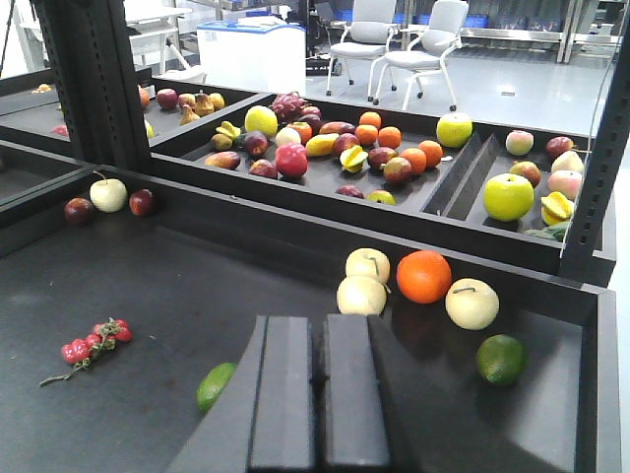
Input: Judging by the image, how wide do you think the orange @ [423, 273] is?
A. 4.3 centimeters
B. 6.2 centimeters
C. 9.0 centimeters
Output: C.
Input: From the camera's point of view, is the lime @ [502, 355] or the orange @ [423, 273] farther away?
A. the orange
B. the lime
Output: A.
